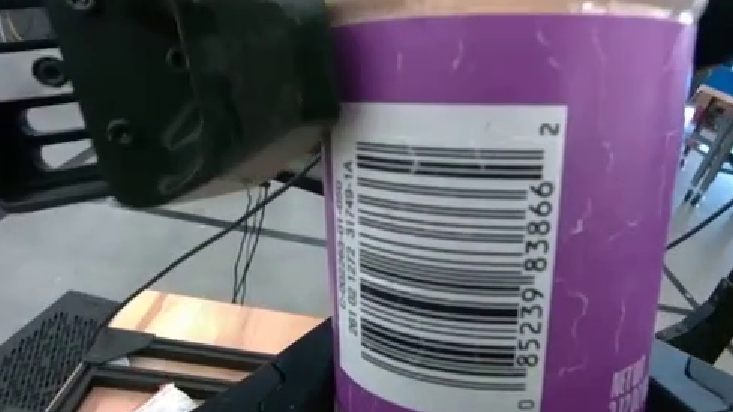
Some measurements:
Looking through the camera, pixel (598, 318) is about 53 millimetres away.
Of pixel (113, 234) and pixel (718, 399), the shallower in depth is pixel (718, 399).
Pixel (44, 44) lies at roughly 113 millimetres from the camera.
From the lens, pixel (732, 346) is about 2391 millimetres away.
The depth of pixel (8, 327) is 1723 millimetres.
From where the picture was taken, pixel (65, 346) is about 959 millimetres away.
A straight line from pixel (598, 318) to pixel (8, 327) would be 2110 millimetres long.
